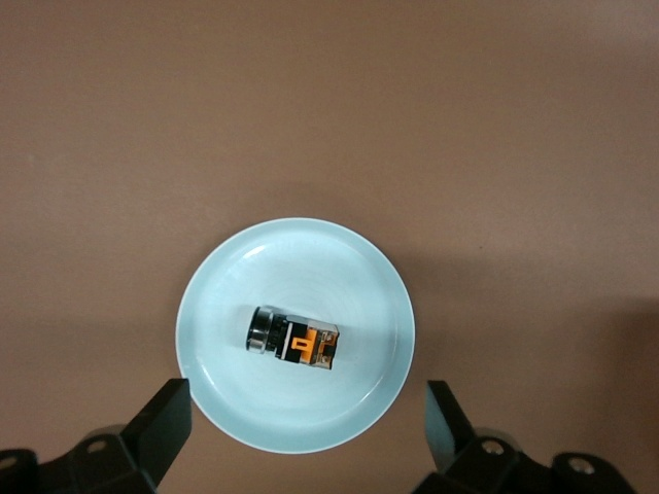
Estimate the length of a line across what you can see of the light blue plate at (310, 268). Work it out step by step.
Actual size: about 18.6 cm
Edges: (243, 231), (348, 440)
Size in pixels = sqrt((348 - 243)^2 + (440 - 231)^2) = 234 px
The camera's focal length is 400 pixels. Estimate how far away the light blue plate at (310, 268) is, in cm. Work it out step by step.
Distance from the camera = focal length * actual size / size in pixels = 400 * 18.6 / 234 = 31.8 cm
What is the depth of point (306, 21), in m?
0.325
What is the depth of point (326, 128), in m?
0.329
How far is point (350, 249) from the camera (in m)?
0.322
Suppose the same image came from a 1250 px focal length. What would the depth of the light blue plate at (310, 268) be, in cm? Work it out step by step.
Distance from the camera = focal length * actual size / size in pixels = 1250 * 18.6 / 234 = 99.4 cm
